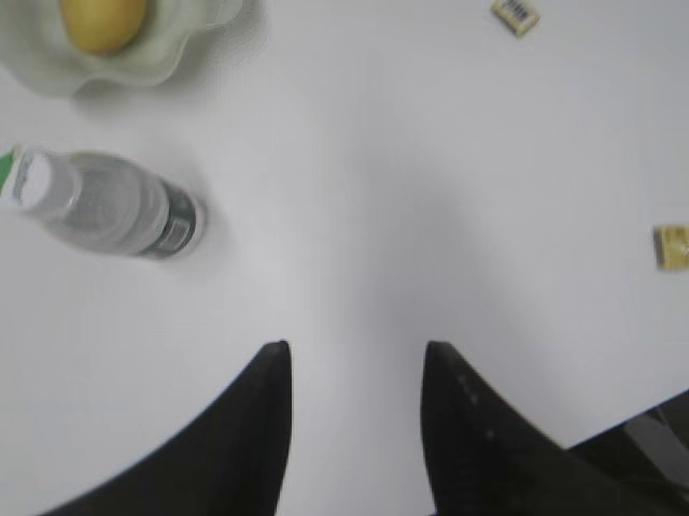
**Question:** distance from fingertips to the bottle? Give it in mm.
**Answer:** 210

